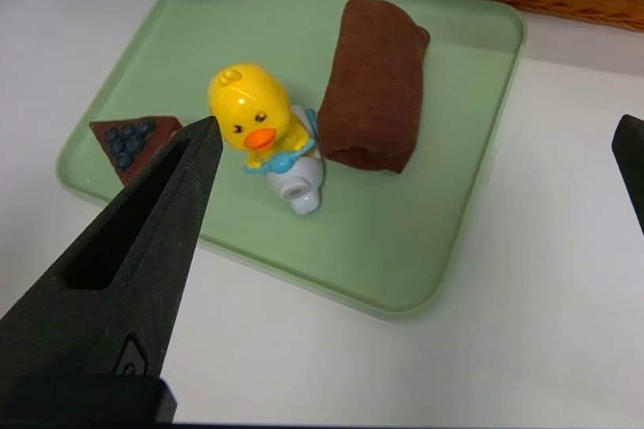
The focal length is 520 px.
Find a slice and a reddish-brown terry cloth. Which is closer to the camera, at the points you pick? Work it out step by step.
Slice: at (132, 138), depth ≈ 41.2 cm
Reddish-brown terry cloth: at (369, 114), depth ≈ 35.3 cm
Compare the depths: 35.3 < 41.2
Closer: reddish-brown terry cloth
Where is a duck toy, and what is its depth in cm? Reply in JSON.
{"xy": [266, 126], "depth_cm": 32.9}
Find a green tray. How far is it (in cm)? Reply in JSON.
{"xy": [365, 251], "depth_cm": 37.5}
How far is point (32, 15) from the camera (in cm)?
61.5
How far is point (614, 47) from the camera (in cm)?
40.0
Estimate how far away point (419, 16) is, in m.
0.458
